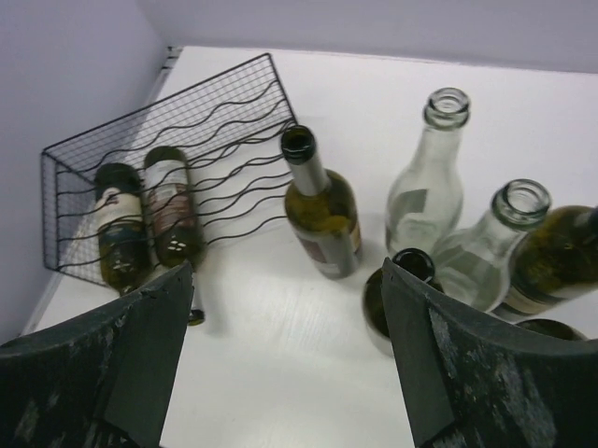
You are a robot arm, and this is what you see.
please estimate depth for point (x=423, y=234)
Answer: 40.0cm
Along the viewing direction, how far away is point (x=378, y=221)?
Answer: 55.1cm
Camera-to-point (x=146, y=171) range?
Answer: 58.0cm
